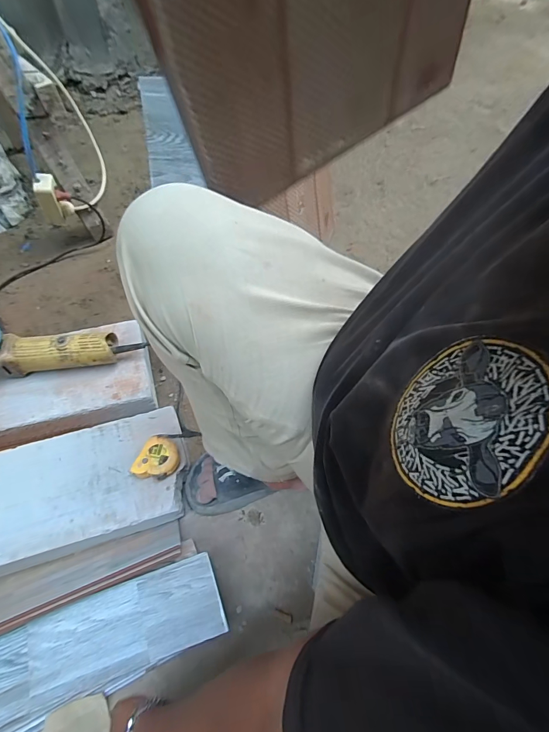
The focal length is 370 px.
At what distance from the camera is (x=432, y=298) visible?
240 mm

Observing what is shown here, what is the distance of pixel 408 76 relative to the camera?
57.0 centimetres

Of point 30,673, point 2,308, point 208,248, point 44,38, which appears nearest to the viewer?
point 208,248

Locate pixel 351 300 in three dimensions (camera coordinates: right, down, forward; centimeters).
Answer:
(7.9, -6.5, 40.6)

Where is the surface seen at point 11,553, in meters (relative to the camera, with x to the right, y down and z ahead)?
(-0.418, 0.300, 0.534)

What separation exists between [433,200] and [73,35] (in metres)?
1.336

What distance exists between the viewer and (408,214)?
1193mm

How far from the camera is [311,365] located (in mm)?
387

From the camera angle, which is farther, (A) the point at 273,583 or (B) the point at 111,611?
(A) the point at 273,583

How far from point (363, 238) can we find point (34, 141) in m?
0.843

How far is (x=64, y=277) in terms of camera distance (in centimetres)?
98.8

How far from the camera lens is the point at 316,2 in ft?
1.436

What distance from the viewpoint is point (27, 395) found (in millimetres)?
689

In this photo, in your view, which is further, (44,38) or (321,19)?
(44,38)

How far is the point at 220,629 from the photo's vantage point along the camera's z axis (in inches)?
19.64

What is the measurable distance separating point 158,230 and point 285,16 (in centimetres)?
26.1

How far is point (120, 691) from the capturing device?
49.6 cm

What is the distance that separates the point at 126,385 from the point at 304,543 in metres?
0.453

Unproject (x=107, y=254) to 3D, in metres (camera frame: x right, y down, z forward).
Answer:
(-0.460, -0.296, 1.035)

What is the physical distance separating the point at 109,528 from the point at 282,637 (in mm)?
329

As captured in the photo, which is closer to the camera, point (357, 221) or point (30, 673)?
point (30, 673)

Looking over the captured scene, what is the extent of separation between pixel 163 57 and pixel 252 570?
690 mm

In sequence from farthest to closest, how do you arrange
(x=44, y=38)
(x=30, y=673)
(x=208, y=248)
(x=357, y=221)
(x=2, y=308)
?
(x=44, y=38)
(x=357, y=221)
(x=2, y=308)
(x=30, y=673)
(x=208, y=248)
